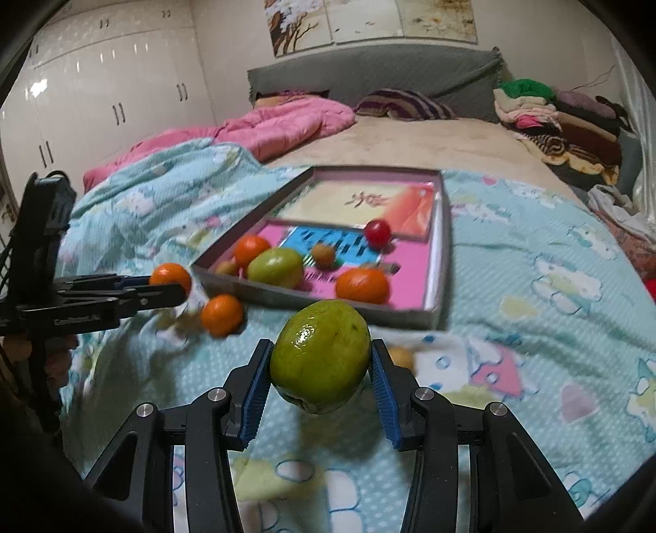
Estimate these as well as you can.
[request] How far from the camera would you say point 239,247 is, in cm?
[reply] roughly 23.7 centimeters
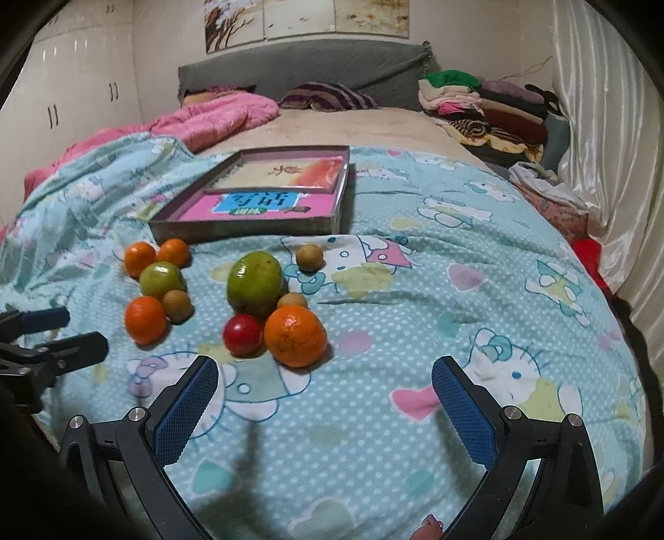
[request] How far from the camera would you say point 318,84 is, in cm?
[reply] roughly 126.5 centimeters
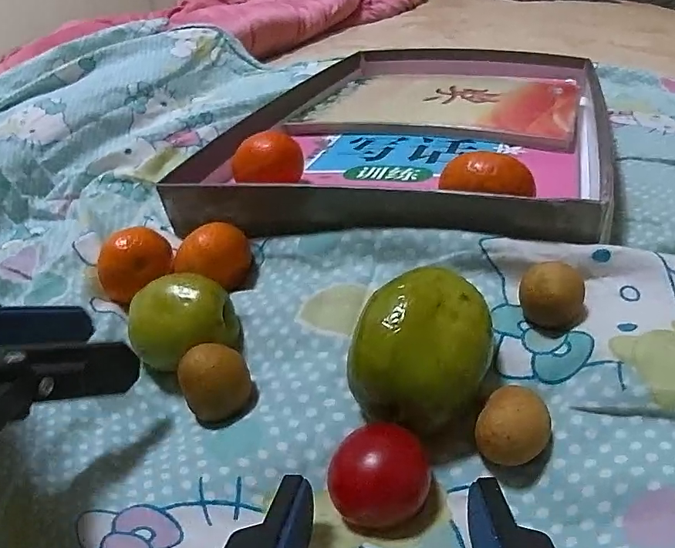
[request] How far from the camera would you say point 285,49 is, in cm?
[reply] roughly 75.3 centimeters
